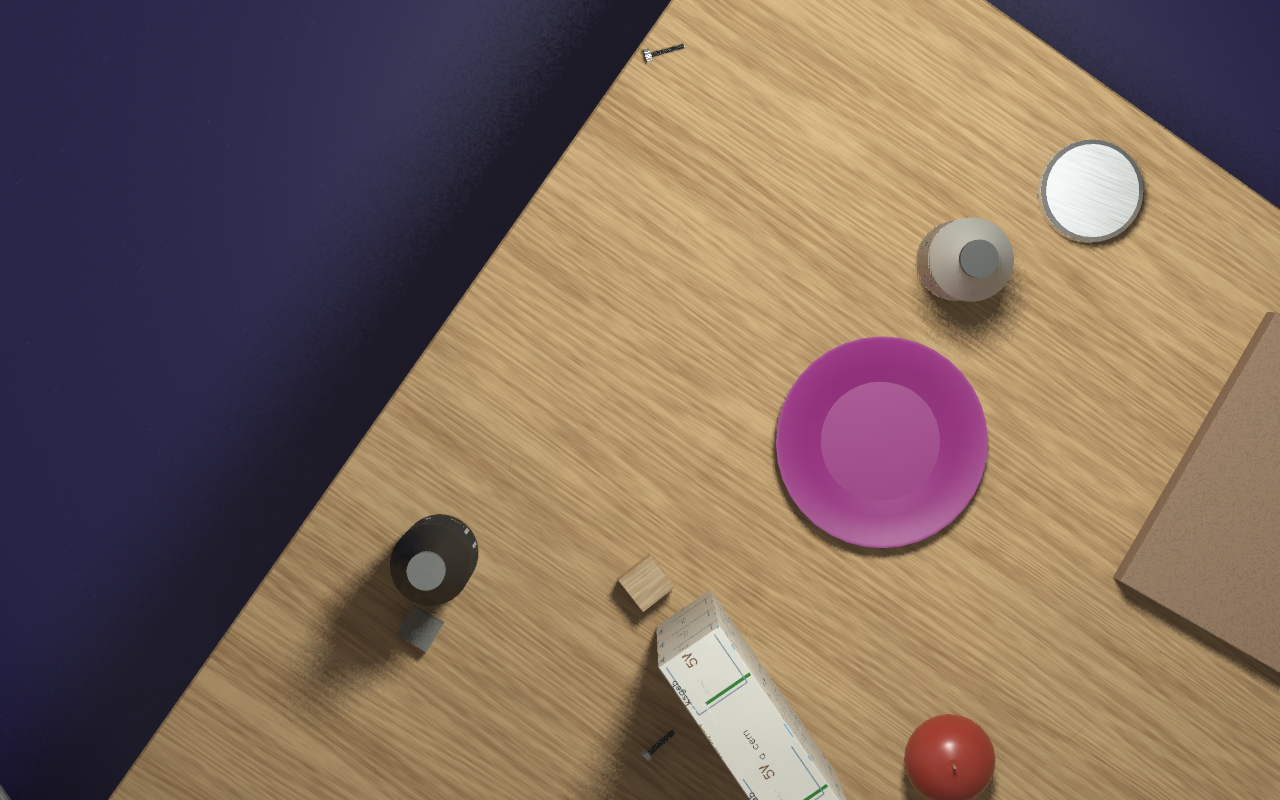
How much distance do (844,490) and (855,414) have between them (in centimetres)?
6.5

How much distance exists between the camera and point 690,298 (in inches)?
108.54

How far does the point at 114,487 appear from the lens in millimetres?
3441

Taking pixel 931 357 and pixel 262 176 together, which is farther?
pixel 262 176

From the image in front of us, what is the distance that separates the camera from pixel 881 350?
2.74 meters

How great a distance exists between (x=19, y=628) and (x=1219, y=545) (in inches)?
53.11

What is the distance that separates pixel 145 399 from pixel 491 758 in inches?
32.76

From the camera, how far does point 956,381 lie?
8.990 feet

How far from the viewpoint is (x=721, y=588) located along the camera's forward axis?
2.77 m

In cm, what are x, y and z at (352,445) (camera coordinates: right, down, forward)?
(-30.1, 4.8, 344.0)

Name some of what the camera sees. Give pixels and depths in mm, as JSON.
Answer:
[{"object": "bolt", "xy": [661, 52], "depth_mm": 2743}, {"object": "bottle", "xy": [434, 560], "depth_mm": 2577}]

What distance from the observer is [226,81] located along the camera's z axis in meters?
3.43

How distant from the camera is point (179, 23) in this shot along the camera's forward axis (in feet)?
11.24

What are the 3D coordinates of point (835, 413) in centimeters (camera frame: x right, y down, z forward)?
(16.4, 1.1, 275.6)

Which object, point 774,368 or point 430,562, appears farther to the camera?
point 774,368

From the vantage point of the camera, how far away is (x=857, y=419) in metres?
2.76

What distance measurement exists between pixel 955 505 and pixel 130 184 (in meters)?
1.10

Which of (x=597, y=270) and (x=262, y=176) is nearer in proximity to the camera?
(x=597, y=270)
